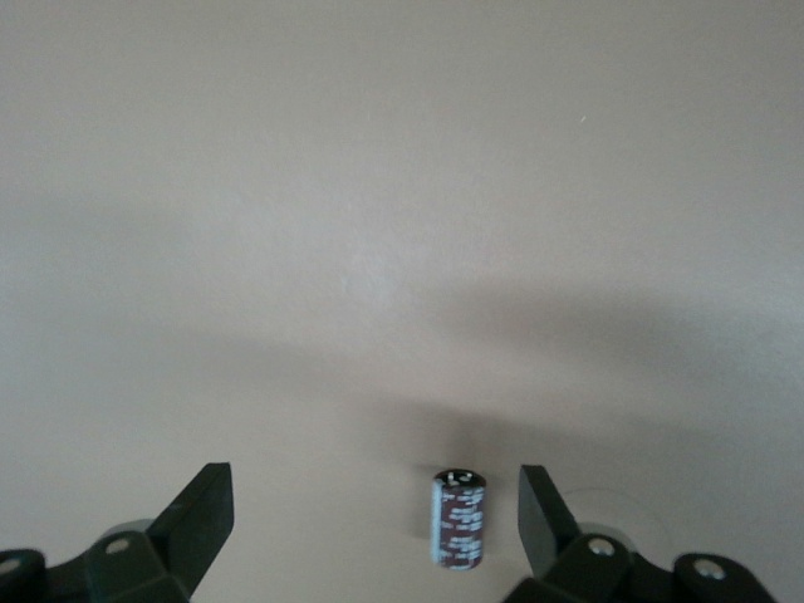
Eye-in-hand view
how wide is the capacitor, more than 0.5 inches? Return JSON. -> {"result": true}
i need the depth for the capacitor
Report lengths in inches. Return JSON. -> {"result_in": 10.4}
how long the capacitor in real life
Report lengths in inches. Return JSON. -> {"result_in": 2.1}
